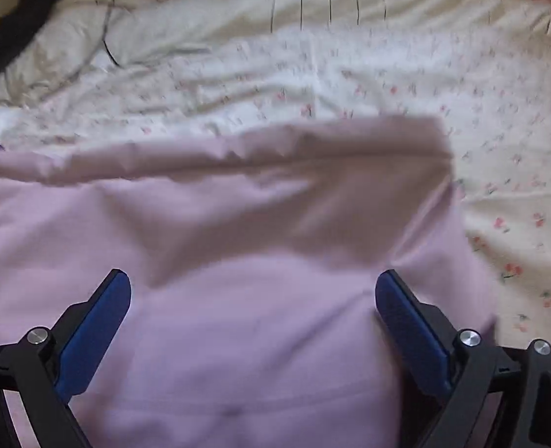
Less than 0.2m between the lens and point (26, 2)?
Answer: no
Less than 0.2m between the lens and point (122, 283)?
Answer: yes
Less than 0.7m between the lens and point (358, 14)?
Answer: yes
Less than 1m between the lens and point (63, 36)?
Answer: yes
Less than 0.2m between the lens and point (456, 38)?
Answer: no
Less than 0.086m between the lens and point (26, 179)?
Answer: no
